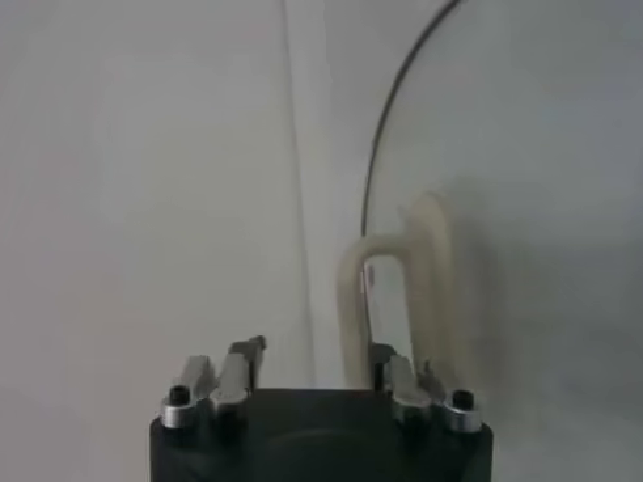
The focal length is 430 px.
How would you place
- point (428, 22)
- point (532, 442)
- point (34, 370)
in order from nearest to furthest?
point (532, 442)
point (428, 22)
point (34, 370)

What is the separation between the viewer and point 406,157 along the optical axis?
0.868ft

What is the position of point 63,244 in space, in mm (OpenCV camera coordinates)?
(-294, 4, 469)

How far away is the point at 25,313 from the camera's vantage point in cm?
46.2

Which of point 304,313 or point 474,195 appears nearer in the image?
point 474,195

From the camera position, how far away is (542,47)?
164 millimetres

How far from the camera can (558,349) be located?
174 millimetres

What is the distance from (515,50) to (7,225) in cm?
51.3

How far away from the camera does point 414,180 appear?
26.0 cm

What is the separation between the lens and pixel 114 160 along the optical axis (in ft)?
1.567

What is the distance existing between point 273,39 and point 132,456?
52.7 cm

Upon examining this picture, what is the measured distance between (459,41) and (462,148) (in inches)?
1.95

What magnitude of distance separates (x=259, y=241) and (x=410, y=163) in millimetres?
293

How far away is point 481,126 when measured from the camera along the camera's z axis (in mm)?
200

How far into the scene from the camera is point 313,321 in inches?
20.68

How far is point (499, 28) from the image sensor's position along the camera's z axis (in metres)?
0.182

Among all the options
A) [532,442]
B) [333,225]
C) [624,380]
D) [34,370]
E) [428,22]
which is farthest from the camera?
[34,370]

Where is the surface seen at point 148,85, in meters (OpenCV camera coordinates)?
(-0.200, -0.179, 0.483)

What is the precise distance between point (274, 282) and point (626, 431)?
410 mm

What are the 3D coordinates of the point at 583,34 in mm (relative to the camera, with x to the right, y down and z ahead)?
(87, -69, 149)

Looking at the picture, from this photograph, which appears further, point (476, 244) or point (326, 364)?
point (326, 364)

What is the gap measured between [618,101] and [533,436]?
5.41 inches

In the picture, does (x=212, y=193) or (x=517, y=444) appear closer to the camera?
(x=517, y=444)
